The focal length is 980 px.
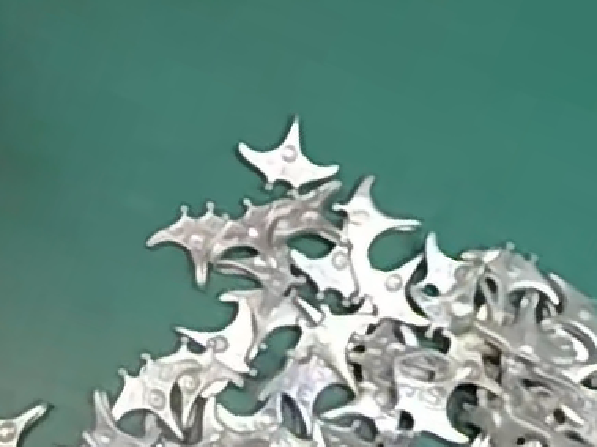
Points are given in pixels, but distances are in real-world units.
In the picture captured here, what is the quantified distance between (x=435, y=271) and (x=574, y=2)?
0.409 feet

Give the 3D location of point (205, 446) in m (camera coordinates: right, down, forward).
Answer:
(-0.028, 0.067, 0.296)

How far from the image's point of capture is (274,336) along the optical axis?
1.022ft

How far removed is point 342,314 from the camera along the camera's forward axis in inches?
12.26

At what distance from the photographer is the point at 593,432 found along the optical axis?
29.7 centimetres

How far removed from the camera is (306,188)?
328mm

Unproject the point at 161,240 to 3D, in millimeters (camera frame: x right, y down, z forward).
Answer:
(-45, 5, 320)

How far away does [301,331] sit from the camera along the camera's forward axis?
31.1 centimetres

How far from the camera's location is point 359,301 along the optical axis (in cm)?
31.4

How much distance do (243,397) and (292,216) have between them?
6.1 centimetres

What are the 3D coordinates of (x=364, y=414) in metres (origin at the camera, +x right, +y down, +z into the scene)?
(0.020, 0.059, 0.306)

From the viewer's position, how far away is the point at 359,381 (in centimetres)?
30.7

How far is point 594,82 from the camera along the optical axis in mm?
365

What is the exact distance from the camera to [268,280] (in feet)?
1.033
